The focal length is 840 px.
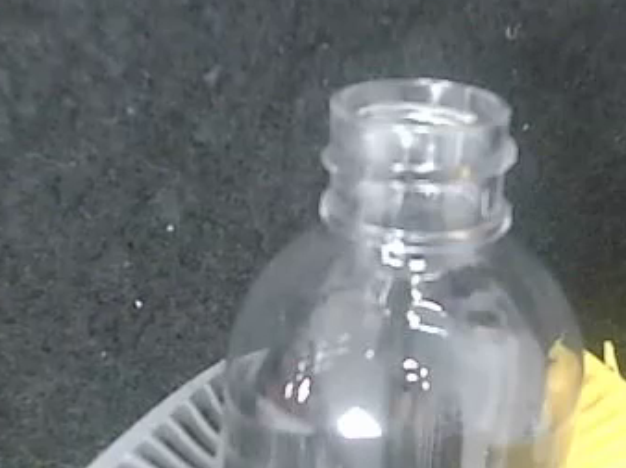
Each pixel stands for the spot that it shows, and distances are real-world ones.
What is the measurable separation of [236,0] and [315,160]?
0.94 inches

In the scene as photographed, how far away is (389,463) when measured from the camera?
0.304 feet

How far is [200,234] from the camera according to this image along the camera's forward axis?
0.126 m

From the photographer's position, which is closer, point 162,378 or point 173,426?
point 173,426

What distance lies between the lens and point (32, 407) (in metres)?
0.137

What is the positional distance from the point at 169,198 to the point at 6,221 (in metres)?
0.024

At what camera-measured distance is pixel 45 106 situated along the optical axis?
0.122m

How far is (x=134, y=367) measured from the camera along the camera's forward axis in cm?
13.4

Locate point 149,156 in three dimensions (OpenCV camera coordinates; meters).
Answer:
(-0.023, -0.011, 0.123)

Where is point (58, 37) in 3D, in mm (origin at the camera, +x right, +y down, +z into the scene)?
(-34, -26, 119)

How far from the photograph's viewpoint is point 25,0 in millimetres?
117

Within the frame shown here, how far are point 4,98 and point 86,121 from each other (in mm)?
11

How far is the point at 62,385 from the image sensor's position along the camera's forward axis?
136mm

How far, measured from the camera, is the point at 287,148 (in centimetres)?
12.2

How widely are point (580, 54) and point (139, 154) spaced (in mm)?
63

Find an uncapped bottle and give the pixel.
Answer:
(415, 285)
